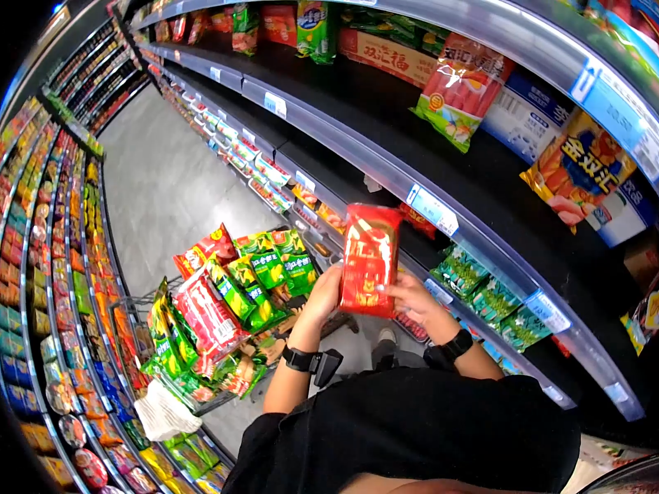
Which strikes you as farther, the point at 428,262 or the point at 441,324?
the point at 428,262

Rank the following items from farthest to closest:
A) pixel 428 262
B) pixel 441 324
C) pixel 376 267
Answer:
pixel 428 262 → pixel 376 267 → pixel 441 324

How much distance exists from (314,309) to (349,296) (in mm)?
75

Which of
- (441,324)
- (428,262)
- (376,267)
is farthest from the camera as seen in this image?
(428,262)

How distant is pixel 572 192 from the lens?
0.741 feet

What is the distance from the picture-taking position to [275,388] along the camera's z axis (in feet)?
1.211

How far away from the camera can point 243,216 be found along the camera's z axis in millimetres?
1701

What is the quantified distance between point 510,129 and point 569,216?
16.6cm

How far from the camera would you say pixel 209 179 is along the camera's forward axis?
194.0 cm

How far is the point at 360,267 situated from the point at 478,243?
0.711 ft

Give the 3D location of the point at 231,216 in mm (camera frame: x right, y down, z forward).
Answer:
(-710, -217, 1720)

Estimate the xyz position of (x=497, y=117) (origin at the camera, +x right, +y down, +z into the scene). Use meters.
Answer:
(0.259, -0.209, 0.298)

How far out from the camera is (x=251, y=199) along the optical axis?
1714mm

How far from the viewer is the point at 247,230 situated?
1.637 metres

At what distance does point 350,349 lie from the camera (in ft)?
4.404

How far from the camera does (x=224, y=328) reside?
1.621 ft

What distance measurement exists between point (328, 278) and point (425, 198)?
0.669 ft

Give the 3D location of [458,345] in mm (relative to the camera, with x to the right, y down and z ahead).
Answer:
(221, 175, 378)

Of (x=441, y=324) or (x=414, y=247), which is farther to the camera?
(x=414, y=247)

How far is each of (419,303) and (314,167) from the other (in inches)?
18.20

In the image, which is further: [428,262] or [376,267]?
[428,262]

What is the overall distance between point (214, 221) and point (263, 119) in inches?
47.98

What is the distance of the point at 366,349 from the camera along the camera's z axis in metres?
1.360
